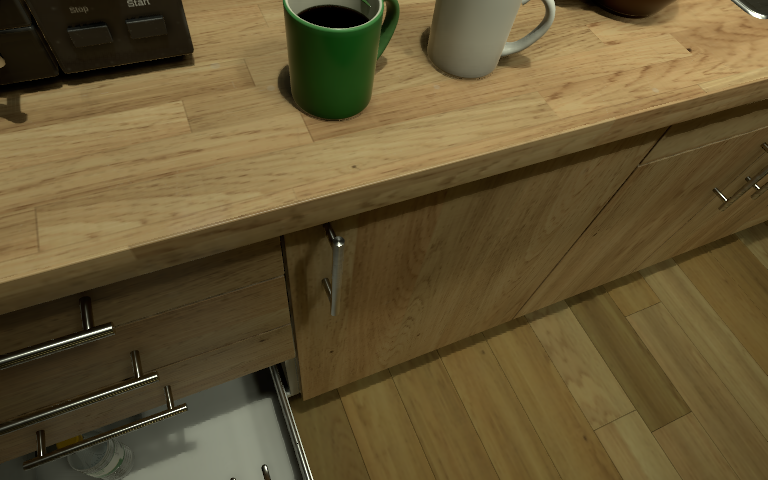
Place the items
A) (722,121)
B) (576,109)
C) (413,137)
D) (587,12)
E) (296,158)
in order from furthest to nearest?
(722,121)
(587,12)
(576,109)
(413,137)
(296,158)

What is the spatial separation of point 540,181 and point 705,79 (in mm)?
207

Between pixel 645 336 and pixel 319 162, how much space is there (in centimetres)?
130.1

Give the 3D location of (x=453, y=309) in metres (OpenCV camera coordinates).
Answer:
(0.133, 0.133, 0.940)

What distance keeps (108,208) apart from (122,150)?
5.9 cm

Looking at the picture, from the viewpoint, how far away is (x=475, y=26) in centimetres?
44.8

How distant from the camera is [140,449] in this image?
36.89 inches

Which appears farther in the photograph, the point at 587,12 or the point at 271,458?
the point at 271,458

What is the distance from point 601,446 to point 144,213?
1.228m

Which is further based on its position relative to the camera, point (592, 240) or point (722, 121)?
point (592, 240)

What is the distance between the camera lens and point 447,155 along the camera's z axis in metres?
0.443

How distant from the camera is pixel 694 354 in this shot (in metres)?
1.379

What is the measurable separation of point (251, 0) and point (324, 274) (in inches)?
12.60

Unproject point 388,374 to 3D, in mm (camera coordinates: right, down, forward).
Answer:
(12, 344, 1255)

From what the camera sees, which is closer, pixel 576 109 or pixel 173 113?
pixel 173 113

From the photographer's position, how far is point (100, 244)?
359mm

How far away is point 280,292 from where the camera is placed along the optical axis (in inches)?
23.57

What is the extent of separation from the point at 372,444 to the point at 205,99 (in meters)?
0.949

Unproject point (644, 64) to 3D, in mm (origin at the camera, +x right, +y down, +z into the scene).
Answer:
(292, -197, 549)

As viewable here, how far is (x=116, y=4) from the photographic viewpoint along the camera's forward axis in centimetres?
39.5

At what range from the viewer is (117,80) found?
0.449m

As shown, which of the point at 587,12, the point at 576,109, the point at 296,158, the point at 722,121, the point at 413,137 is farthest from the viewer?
the point at 722,121

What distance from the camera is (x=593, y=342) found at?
136.5 cm
